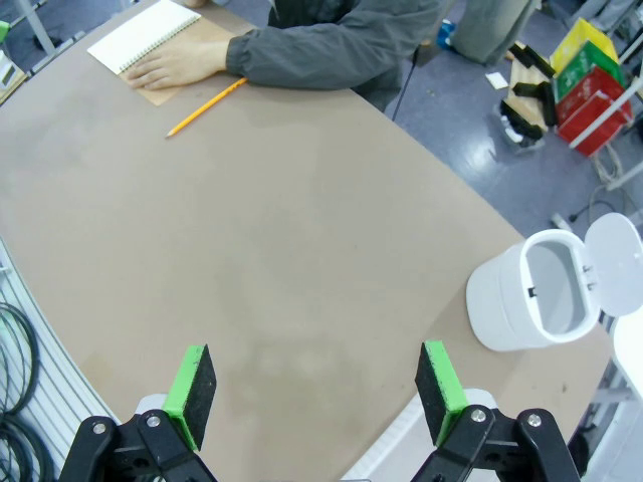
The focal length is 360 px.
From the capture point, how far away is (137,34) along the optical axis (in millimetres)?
577

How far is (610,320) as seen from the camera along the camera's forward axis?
4.768 ft

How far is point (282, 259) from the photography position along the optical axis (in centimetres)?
47.3

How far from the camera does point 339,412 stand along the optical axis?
42.1 centimetres

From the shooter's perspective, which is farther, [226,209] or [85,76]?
[85,76]

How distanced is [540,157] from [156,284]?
196.8 cm

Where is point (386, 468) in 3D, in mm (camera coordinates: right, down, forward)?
(81, 278, 401)

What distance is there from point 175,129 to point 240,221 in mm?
190

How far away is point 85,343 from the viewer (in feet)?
1.340

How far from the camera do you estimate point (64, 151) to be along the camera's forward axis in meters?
0.488

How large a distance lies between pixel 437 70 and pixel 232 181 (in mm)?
1760

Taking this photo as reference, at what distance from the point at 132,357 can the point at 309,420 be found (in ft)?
0.788

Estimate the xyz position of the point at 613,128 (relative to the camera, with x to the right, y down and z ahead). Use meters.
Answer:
(1.639, -0.686, 1.498)

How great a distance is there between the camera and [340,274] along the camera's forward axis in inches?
18.68

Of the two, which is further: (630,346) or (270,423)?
(630,346)

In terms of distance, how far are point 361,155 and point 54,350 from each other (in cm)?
63.7

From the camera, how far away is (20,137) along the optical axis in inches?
19.23

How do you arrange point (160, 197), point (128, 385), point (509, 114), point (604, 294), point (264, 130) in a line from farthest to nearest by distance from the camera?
point (509, 114)
point (264, 130)
point (160, 197)
point (128, 385)
point (604, 294)

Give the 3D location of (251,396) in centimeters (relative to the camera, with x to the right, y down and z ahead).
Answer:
(-8.6, 17.9, 41.7)

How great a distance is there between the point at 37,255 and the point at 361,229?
0.490m

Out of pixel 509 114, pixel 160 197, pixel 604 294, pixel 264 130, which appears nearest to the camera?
pixel 604 294

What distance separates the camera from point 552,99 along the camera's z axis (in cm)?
171.4

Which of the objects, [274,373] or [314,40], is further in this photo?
[314,40]
